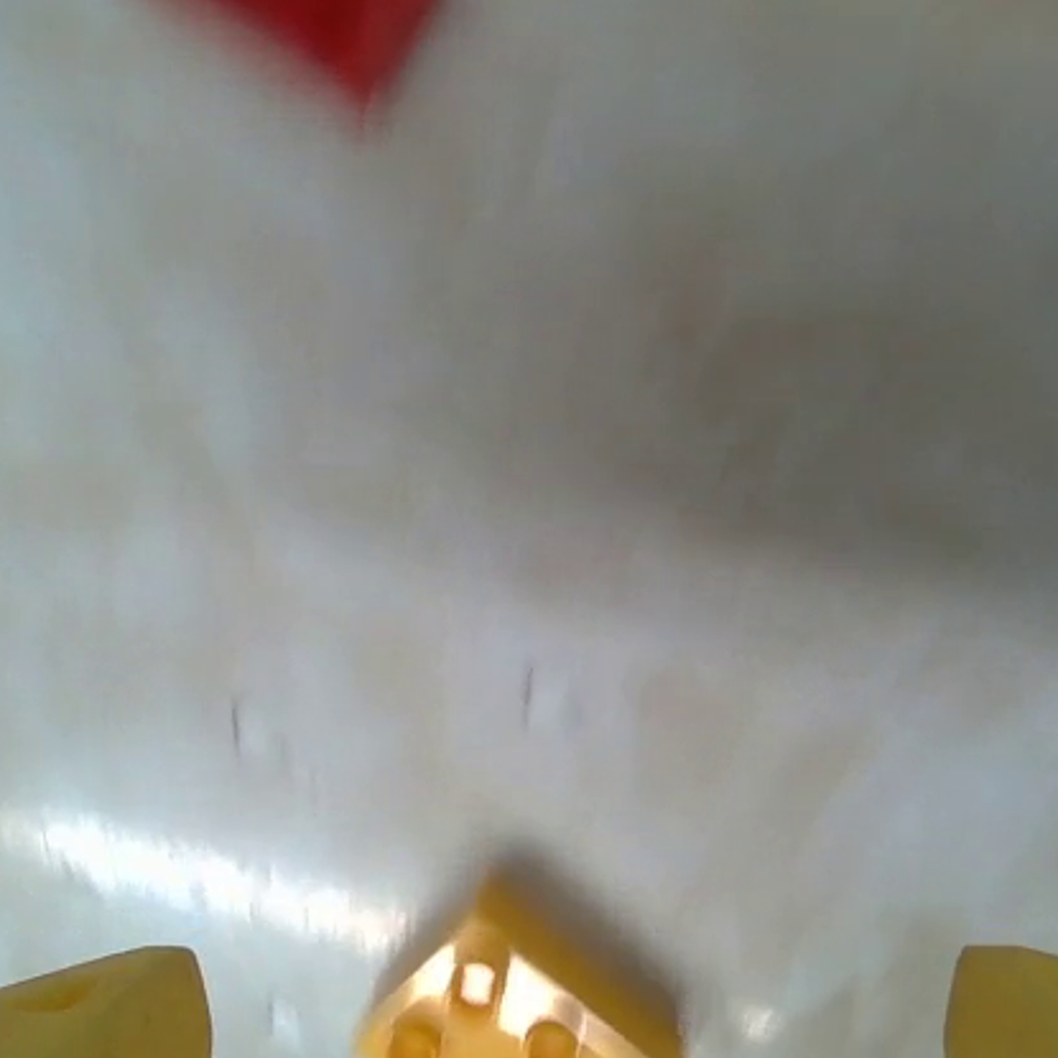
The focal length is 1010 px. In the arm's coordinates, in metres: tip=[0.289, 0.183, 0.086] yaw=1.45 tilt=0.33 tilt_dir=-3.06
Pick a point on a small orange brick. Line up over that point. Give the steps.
Small orange brick: pixel (526, 1041)
Going straight down, the gripper lands at: (609, 762)
Error right in the image: about -0.012 m
Error up in the image: about -0.041 m
Image right, in the arm's axes = (cos(yaw), sin(yaw)) = (cos(1.45), sin(1.45)) = (0.121, 0.993)
Image up, in the arm's axes = (-sin(yaw), cos(yaw)) = (-0.993, 0.121)
Move = error right * image right + error up * image up = -0.012 * (0.121, 0.993) + (-0.041) * (-0.993, 0.121) = (0.039, -0.017) m
Target = tip + move = (0.289, 0.183) + (0.039, -0.017) = (0.328, 0.166) m
Distance to move = sqrt(0.039^2 + (-0.017)^2) = 0.043 m
Lined up before moving (within 0.02 m)? 0.043 >= 0.02, so no
